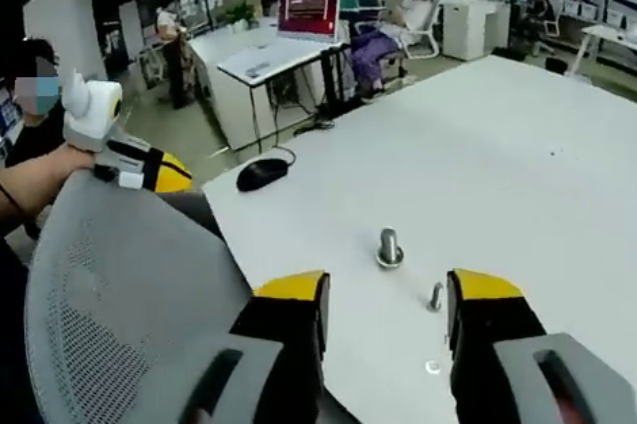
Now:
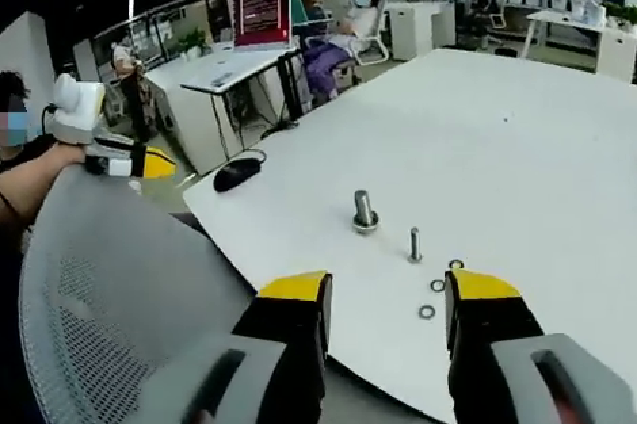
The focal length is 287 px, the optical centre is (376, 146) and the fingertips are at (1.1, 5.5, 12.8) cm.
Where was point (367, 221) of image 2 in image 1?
[391, 258]
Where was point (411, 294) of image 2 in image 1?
[424, 345]
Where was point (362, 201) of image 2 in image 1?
[389, 239]
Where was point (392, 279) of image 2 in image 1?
[407, 326]
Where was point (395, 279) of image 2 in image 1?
[410, 326]
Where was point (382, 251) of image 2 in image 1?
[401, 291]
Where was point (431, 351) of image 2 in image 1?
[435, 404]
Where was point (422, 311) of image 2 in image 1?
[432, 366]
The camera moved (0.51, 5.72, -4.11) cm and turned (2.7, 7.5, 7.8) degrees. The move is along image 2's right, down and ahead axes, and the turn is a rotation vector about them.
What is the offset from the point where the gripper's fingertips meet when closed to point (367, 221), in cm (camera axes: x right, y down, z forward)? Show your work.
Same point in image 1: (391, 258)
Lens distortion: too large to triangulate
Depth by eye ≈ 39.0 cm
Right of the camera ≈ -1.3 cm
Down from the camera ≈ 10.4 cm
Offset = (right, down, depth) - fingertips = (-1.3, 10.4, 39.0) - (1.1, 5.5, 12.8) = (-2.4, 4.9, 26.2) cm
Would the fingertips close on that exact spot? no
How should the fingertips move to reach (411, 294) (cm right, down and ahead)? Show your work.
Same point in image 1: (424, 345)
Lens distortion: too large to triangulate
Depth by eye ≈ 30.6 cm
Right of the camera ≈ 4.1 cm
Down from the camera ≈ 17.6 cm
Offset = (right, down, depth) - fingertips = (4.1, 17.6, 30.6) - (1.1, 5.5, 12.8) = (3.0, 12.1, 17.8) cm
Would the fingertips close on that exact spot? no
